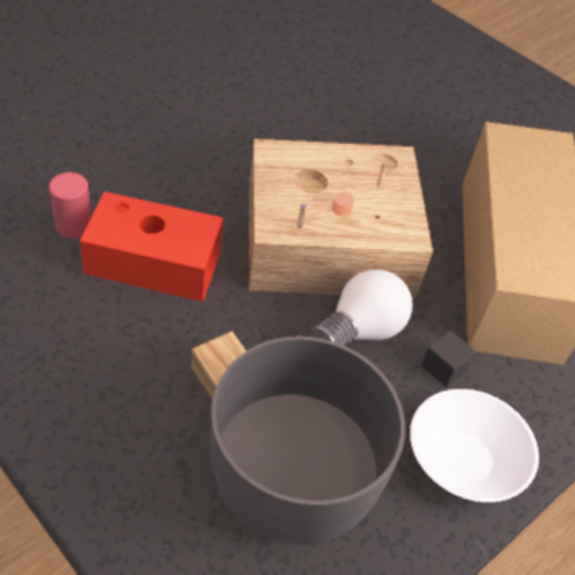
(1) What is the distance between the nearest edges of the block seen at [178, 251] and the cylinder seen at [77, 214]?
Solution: 1.3 centimetres
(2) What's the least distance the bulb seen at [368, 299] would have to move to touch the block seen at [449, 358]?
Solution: 2.6 centimetres
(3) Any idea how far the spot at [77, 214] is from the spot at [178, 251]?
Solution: 10.4 centimetres
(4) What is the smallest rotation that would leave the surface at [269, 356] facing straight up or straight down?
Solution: 89°
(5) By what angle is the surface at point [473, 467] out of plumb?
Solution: 90°
